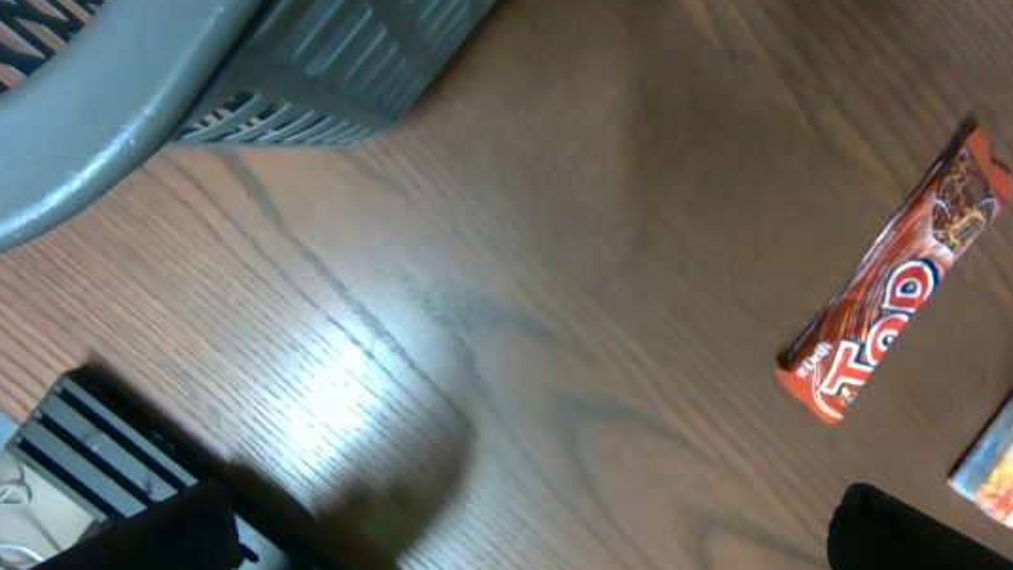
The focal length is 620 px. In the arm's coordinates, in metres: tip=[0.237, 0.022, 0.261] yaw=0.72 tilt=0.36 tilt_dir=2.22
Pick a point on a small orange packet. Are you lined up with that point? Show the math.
Small orange packet: at (1008, 478)
Going straight down, the gripper lands at: (517, 310)
Gap right in the picture ~ 0.292 m
Gap up in the picture ~ -0.094 m
Picture right, in the arm's axes = (cos(yaw), sin(yaw)) = (cos(0.72), sin(0.72)) = (0.752, 0.659)
Picture up, in the arm's axes = (-sin(yaw), cos(yaw)) = (-0.659, 0.752)
Move = gap right * picture right + gap up * picture up = 0.292 * (0.752, 0.659) + (-0.094) * (-0.659, 0.752) = (0.282, 0.122) m
Target = tip + move = (0.237, 0.022) + (0.282, 0.122) = (0.519, 0.144) m
Distance to move = sqrt(0.282**2 + 0.122**2) = 0.307 m
Lined up (within 0.02 m)? 0.307 >= 0.02, so no
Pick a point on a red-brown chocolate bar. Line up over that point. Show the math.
Red-brown chocolate bar: at (962, 194)
Going straight down, the gripper lands at: (517, 310)
Gap right in the picture ~ 0.255 m
Gap up in the picture ~ 0.072 m
Picture right, in the arm's axes = (cos(yaw), sin(yaw)) = (cos(0.72), sin(0.72)) = (0.752, 0.659)
Picture up, in the arm's axes = (-sin(yaw), cos(yaw)) = (-0.659, 0.752)
Move = gap right * picture right + gap up * picture up = 0.255 * (0.752, 0.659) + 0.072 * (-0.659, 0.752) = (0.144, 0.222) m
Target = tip + move = (0.237, 0.022) + (0.144, 0.222) = (0.381, 0.244) m
Distance to move = sqrt(0.144**2 + 0.222**2) = 0.265 m
Lined up before moving (within 0.02 m)? 0.265 >= 0.02, so no
